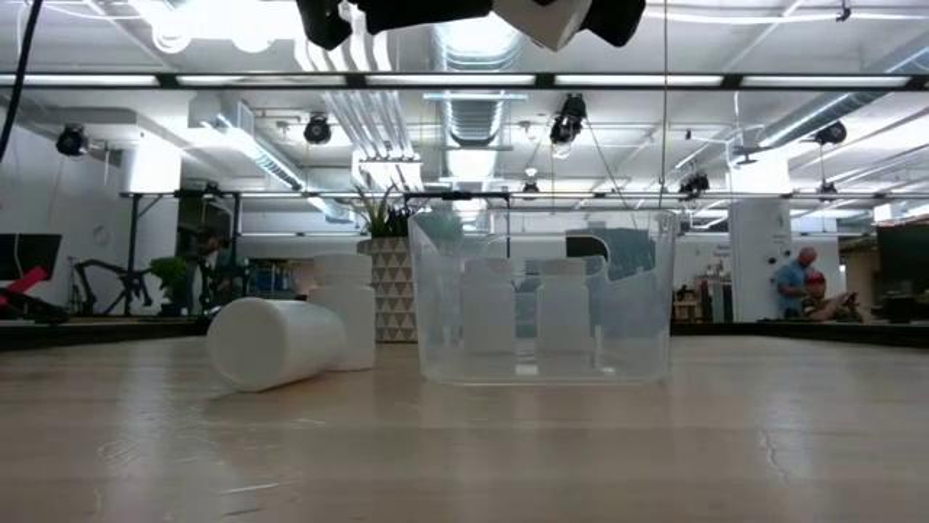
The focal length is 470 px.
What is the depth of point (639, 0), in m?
0.35
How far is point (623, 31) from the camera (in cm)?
35.9
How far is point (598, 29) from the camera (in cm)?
38.0
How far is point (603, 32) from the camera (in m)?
0.38
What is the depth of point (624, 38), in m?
0.36
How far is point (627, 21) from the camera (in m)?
0.35
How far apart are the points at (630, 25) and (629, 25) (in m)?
0.001
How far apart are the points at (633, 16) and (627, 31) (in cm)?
1.1
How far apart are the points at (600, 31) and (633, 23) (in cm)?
3.3
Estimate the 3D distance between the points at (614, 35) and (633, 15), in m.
0.03
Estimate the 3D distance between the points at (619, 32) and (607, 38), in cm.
1.0
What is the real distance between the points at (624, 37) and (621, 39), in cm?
0.5
